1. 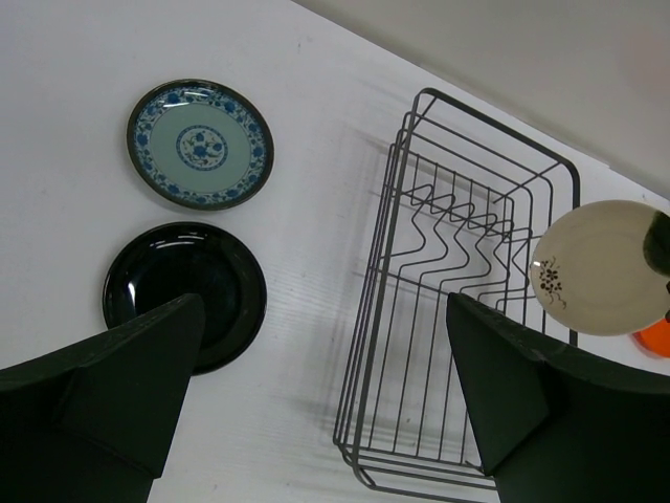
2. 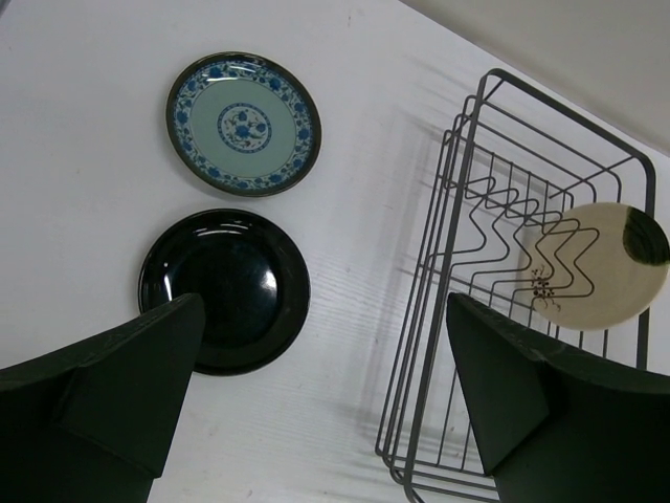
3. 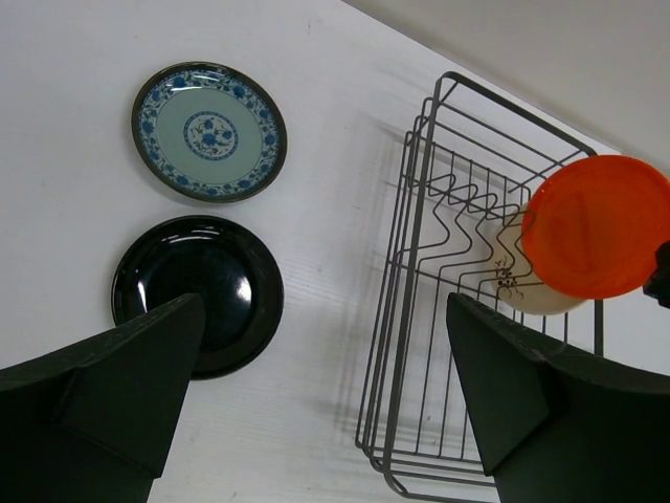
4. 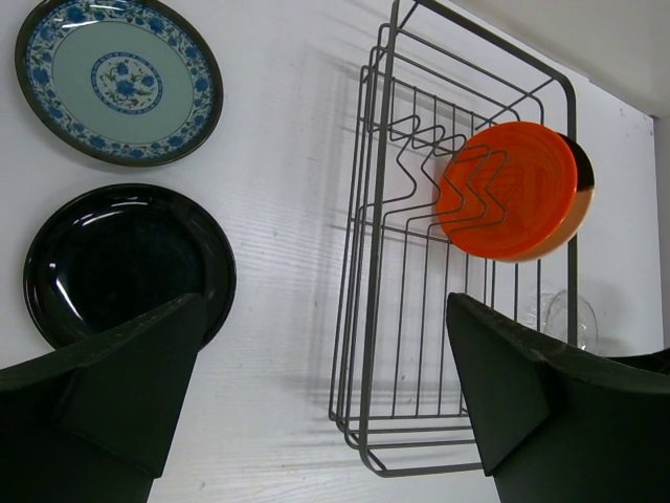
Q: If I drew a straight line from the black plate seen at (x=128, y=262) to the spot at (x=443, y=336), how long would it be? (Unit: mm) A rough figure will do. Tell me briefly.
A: Just about 339 mm.
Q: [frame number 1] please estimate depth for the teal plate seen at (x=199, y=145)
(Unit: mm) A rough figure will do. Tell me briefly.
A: Around 443 mm.
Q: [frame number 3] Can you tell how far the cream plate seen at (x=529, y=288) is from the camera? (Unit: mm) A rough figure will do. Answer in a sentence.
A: I'd say 488 mm.
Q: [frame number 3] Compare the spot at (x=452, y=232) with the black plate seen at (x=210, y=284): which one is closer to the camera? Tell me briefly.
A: Going with the black plate seen at (x=210, y=284).
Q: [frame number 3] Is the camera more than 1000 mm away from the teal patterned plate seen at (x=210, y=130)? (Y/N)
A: N
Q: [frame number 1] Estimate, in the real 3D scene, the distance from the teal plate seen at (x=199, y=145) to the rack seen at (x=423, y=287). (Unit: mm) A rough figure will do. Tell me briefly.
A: About 315 mm.
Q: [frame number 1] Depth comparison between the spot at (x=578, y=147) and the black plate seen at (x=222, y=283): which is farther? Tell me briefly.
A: the spot at (x=578, y=147)
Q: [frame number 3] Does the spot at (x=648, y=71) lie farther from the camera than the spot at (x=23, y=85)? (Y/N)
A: Y
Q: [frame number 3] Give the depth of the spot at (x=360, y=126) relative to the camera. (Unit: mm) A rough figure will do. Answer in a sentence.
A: The depth is 500 mm.
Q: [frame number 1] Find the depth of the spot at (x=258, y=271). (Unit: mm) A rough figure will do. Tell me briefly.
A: About 431 mm.
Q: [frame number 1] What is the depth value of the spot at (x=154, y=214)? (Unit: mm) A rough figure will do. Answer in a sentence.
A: It's 413 mm away.
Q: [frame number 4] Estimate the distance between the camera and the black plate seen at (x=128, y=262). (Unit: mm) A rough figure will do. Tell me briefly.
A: 327 mm, roughly.
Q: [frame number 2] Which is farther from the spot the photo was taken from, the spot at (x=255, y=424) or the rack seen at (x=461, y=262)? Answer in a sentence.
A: The rack seen at (x=461, y=262) is further.
